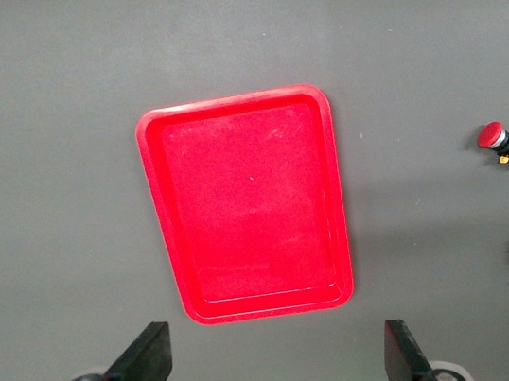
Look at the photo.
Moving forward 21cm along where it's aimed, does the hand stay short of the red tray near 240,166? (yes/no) Yes
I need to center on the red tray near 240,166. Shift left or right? left
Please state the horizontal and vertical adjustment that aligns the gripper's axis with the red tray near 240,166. Left 7.8cm, up 8.7cm
